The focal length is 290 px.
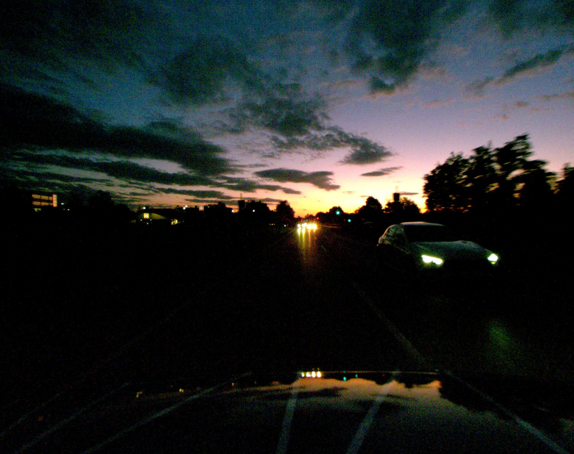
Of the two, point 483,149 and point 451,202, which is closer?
point 483,149

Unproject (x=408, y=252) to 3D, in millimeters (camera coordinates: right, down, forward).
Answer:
(3352, 694, 7674)

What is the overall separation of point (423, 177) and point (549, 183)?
19.4m

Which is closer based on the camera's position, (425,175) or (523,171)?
(523,171)

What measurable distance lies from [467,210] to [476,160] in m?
9.10

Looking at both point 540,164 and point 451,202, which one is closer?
point 540,164

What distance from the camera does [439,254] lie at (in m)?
7.36

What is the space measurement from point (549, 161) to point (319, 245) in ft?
84.4

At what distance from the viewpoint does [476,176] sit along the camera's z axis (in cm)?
3195

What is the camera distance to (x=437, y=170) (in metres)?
38.5

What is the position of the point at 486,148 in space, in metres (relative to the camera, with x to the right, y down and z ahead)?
(21.99, -8.52, 30.39)

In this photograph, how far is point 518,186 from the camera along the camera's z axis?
32.8m

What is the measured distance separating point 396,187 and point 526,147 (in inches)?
770

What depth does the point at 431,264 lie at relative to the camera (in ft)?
24.0

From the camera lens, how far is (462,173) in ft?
120

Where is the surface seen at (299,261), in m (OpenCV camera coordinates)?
(0.59, 1.49, 12.16)

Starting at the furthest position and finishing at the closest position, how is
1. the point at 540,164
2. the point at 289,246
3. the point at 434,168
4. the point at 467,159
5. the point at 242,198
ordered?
the point at 434,168 > the point at 467,159 > the point at 540,164 > the point at 242,198 > the point at 289,246

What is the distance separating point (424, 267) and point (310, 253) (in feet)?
27.9

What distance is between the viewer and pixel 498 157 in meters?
28.3

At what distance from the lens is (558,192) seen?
23238 millimetres

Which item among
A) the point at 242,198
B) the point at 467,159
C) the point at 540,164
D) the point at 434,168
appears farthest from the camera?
the point at 434,168

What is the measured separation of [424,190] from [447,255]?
39.6 metres

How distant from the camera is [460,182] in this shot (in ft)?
124
